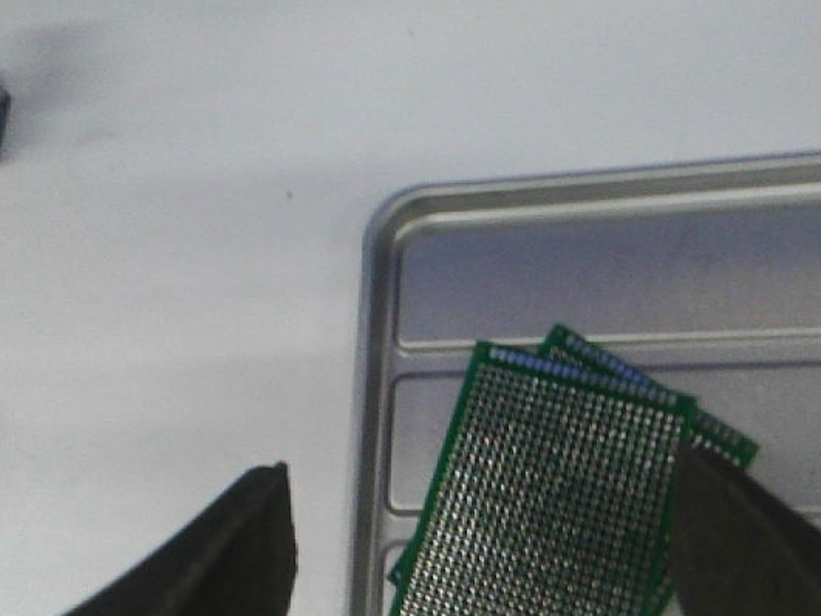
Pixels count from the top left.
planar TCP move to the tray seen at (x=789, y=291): Right: 8 cm, up: 0 cm
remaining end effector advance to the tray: 10 cm
